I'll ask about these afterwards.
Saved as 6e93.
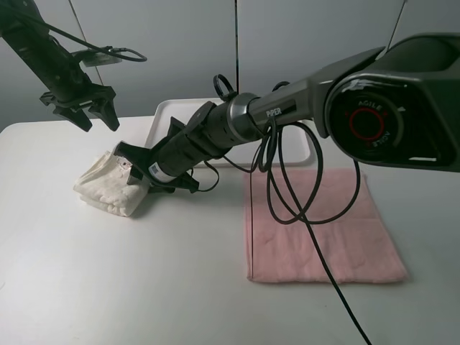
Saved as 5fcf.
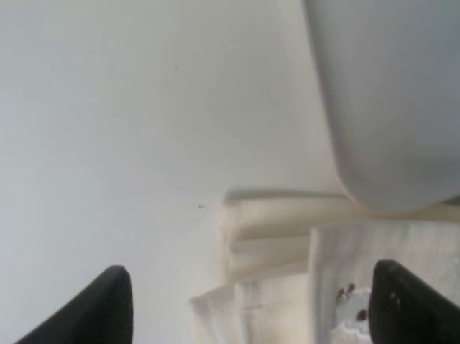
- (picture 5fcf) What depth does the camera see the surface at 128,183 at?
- ~8 inches
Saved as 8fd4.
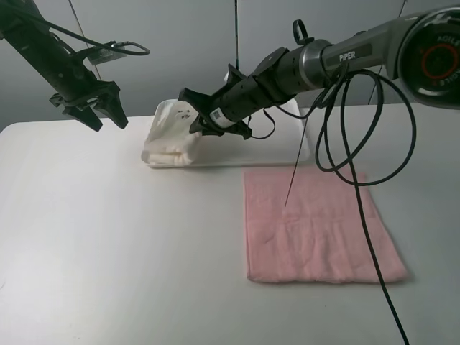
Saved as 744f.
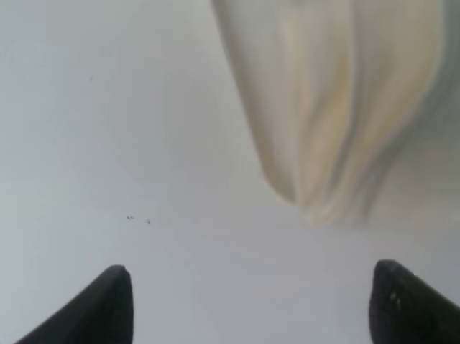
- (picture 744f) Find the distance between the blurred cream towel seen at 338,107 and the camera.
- ~8 inches
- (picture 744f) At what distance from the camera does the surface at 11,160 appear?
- ~7 inches
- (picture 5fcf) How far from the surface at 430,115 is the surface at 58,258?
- ~7 inches
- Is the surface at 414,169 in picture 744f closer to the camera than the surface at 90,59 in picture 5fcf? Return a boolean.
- False
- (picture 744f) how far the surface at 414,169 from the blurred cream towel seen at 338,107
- ~2 inches
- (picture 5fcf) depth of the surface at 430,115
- ~8 inches
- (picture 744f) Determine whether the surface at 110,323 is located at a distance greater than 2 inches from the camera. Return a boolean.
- True
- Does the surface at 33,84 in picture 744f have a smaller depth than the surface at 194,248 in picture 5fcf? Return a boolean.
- True
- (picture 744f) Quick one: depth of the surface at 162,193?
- ~8 inches
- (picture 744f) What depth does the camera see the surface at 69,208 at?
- ~8 inches
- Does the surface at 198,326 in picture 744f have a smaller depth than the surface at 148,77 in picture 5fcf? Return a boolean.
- False
